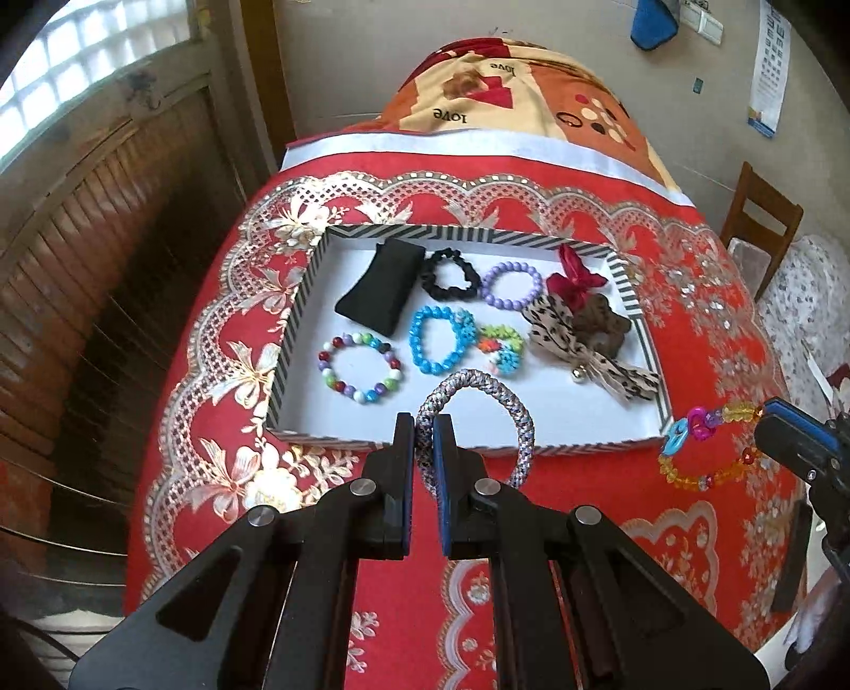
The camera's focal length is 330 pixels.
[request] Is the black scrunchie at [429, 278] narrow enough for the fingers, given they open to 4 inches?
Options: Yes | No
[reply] Yes
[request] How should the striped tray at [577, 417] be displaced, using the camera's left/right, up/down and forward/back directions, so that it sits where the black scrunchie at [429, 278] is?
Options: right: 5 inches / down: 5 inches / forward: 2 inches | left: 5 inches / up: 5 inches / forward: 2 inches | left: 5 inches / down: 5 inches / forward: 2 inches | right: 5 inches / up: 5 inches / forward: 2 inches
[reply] left: 5 inches / up: 5 inches / forward: 2 inches
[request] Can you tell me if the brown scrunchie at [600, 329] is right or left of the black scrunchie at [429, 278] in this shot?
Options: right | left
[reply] right
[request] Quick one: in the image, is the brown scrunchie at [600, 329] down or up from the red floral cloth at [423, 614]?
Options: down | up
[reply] up
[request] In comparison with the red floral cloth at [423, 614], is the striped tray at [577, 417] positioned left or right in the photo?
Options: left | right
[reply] right
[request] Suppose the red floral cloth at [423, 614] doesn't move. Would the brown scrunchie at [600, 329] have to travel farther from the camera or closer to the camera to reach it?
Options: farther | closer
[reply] closer
